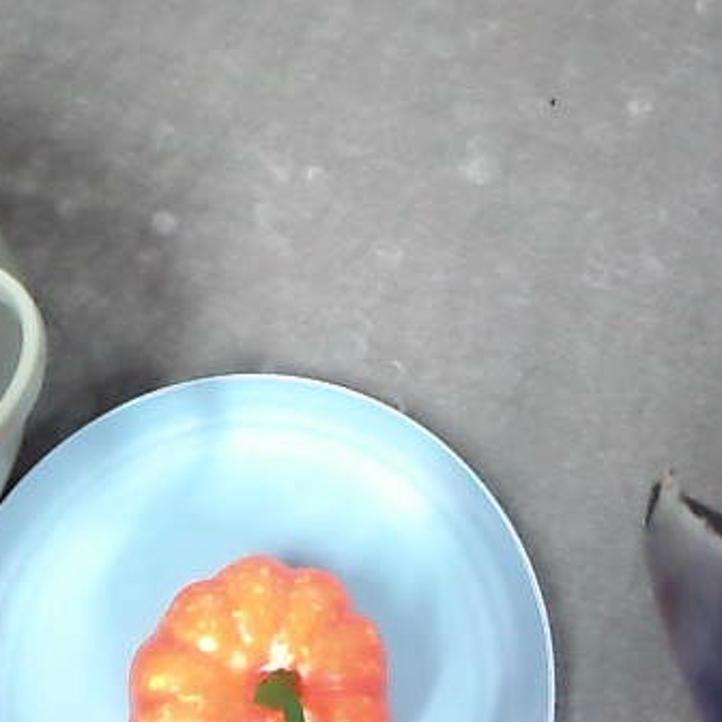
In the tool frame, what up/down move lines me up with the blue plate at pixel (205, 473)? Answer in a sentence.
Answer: In the gripper's frame, the vertical correction needed to align with the blue plate at pixel (205, 473) is 11.3 cm down.
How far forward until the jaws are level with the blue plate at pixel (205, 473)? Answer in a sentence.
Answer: The forward distance from the fingertips along the tool axis to the blue plate at pixel (205, 473) is 20.4 cm.
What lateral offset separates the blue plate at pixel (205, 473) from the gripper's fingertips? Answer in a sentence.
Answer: The lateral shift required before the jaws line up with the blue plate at pixel (205, 473) is 4.0 cm left.
